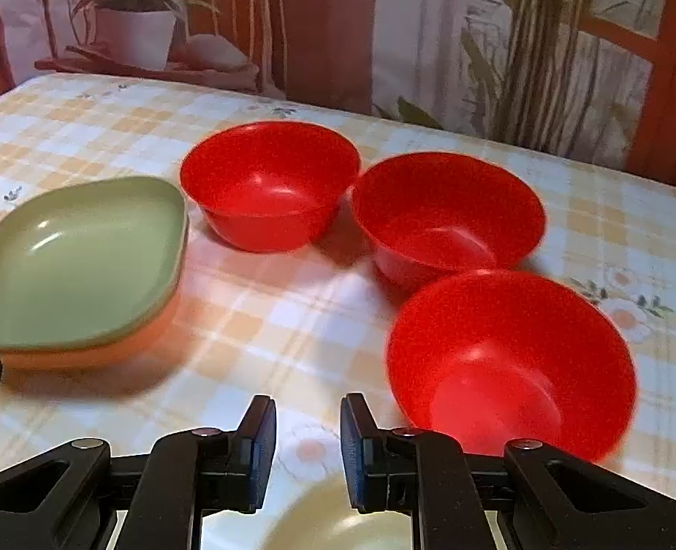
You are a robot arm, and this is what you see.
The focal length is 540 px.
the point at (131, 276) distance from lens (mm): 327
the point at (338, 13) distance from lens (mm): 542
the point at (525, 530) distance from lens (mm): 73
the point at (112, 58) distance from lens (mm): 696
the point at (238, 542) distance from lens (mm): 220
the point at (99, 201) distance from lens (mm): 357
